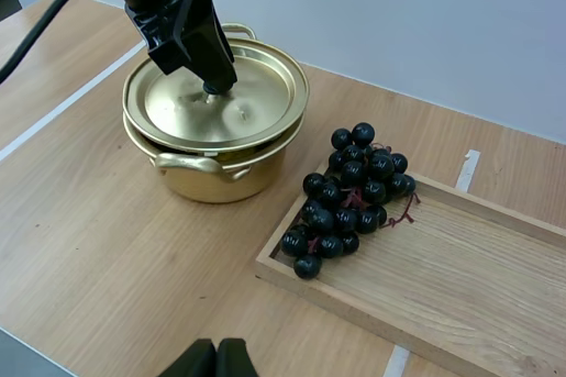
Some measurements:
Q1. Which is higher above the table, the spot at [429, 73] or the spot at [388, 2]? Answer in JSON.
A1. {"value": "spot at [388, 2]"}

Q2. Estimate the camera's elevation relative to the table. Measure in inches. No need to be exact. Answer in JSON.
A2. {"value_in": 12}

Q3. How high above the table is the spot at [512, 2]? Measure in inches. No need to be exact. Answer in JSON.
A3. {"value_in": 5}

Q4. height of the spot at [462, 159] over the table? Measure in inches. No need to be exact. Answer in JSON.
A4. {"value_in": 0}

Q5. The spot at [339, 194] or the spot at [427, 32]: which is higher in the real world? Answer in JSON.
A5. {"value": "spot at [427, 32]"}

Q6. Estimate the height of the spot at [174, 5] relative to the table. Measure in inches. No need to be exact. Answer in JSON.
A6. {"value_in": 7}

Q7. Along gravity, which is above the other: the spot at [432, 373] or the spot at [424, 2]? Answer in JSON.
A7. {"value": "spot at [424, 2]"}

